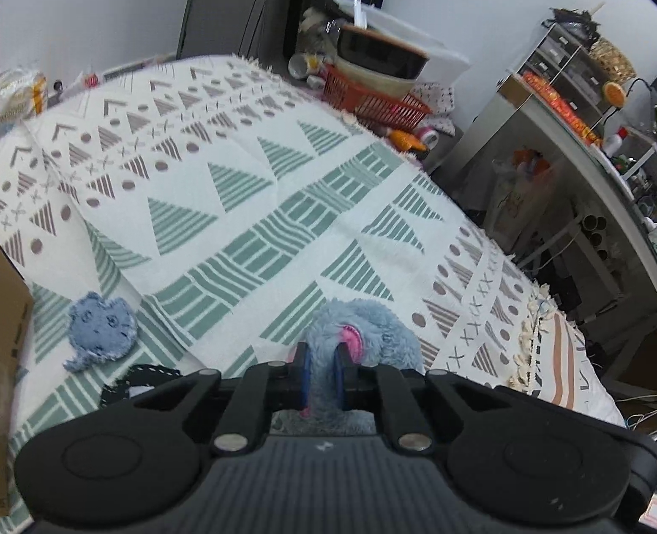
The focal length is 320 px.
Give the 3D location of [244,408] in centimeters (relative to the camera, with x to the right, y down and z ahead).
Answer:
(-2.1, 3.6, 7.2)

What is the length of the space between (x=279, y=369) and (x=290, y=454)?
0.048 m

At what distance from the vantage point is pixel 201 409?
2.90 inches

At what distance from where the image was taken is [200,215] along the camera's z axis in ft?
0.920

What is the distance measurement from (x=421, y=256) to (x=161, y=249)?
0.856 ft

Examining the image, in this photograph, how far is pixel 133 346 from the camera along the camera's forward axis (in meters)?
0.192

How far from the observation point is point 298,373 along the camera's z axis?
10.2cm

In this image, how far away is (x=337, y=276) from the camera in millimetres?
289

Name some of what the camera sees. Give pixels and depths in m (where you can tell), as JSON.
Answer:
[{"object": "patterned cloth", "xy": [250, 213], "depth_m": 0.301}, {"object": "red basket", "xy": [369, 103], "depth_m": 0.462}, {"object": "cardboard box", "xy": [5, 332]}, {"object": "counter", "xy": [584, 154]}, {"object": "fluffy grey-blue plush toy", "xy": [369, 327], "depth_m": 0.149}]

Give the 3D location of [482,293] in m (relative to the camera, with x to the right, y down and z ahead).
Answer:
(0.193, 0.032, 0.360)

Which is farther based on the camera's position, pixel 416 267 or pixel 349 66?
pixel 349 66

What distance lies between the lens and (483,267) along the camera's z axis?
0.381 meters

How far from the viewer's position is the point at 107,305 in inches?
7.59

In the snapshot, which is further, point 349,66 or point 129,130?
point 349,66

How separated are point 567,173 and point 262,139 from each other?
66.9 centimetres

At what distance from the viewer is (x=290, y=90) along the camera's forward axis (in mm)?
471

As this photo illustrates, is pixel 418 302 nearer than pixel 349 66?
Yes

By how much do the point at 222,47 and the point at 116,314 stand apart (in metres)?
1.313
